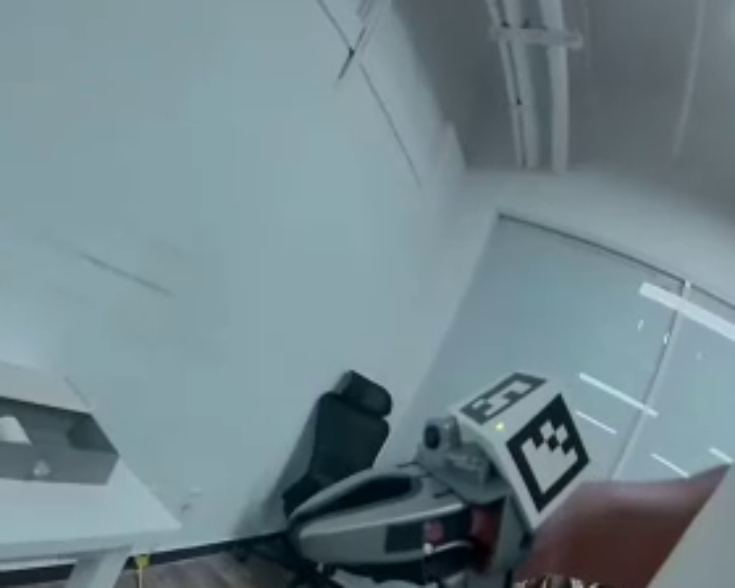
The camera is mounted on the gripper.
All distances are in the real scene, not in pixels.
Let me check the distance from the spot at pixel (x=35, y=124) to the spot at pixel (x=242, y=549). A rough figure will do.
Around 2.02 m, point to point.
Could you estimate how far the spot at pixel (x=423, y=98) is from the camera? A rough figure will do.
Roughly 2.03 m.
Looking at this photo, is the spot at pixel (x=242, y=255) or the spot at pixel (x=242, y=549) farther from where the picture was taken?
The more distant is the spot at pixel (x=242, y=549).
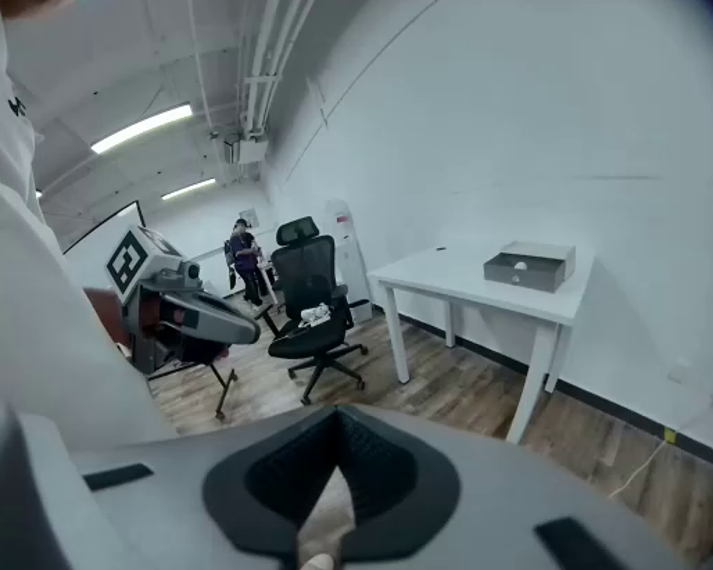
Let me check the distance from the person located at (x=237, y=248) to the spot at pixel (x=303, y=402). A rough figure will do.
Around 2.60 m, point to point.
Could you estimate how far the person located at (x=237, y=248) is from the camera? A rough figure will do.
Roughly 2.91 m.
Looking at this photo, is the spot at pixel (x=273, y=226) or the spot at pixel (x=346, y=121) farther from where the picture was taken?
The more distant is the spot at pixel (x=273, y=226).
